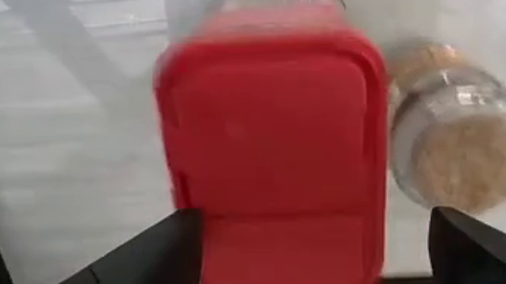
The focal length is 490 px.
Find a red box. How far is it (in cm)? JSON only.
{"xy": [274, 157], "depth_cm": 9.9}
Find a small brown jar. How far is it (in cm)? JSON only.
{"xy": [458, 139], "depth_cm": 12.6}
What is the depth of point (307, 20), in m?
0.104
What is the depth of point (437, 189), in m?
0.128
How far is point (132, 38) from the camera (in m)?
0.175
